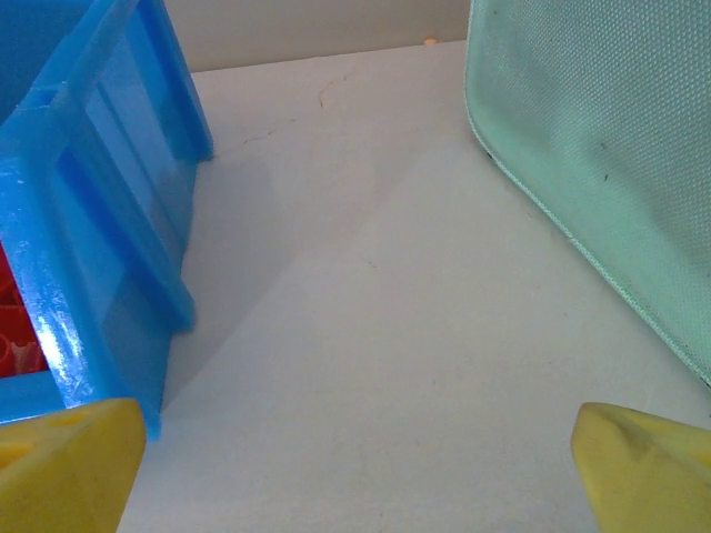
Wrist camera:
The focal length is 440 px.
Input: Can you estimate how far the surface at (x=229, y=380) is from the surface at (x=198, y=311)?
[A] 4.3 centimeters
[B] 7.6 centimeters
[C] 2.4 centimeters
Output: [A]
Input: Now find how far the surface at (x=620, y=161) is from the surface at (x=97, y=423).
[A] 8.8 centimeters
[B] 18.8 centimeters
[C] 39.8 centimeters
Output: [B]
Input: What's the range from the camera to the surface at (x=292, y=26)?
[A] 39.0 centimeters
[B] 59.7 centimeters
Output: [A]
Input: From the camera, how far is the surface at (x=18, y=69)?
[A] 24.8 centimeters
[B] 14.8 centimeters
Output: [A]
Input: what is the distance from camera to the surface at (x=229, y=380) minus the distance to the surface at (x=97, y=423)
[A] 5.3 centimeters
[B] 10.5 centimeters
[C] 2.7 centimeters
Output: [B]
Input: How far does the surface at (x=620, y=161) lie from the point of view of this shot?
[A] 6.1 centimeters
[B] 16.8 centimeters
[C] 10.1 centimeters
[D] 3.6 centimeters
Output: [B]
